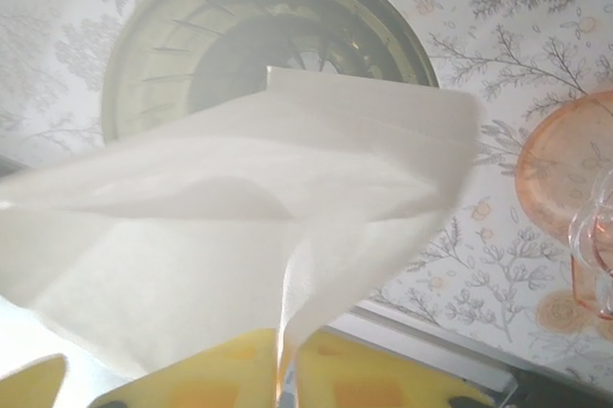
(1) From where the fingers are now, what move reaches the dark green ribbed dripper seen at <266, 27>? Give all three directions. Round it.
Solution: 0 centimeters to the left, 5 centimeters up, 9 centimeters forward
